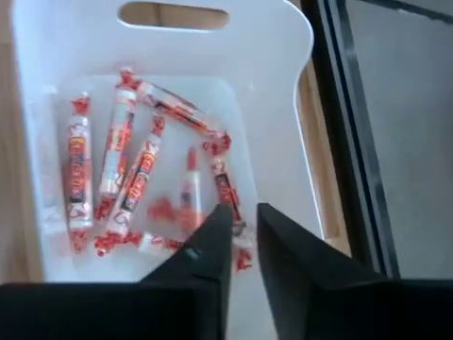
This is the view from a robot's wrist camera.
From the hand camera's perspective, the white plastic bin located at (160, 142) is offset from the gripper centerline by 4 mm up.
